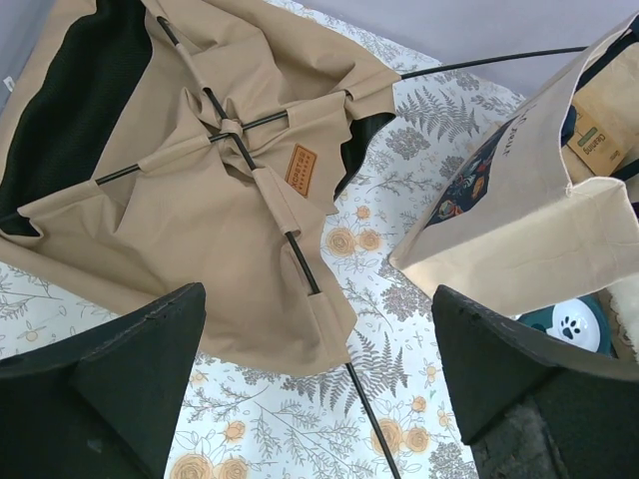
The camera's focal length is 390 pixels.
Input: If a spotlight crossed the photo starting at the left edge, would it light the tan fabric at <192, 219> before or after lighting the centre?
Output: before
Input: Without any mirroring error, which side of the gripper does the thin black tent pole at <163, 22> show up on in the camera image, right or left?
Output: left
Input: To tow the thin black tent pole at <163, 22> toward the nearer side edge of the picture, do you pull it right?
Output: no
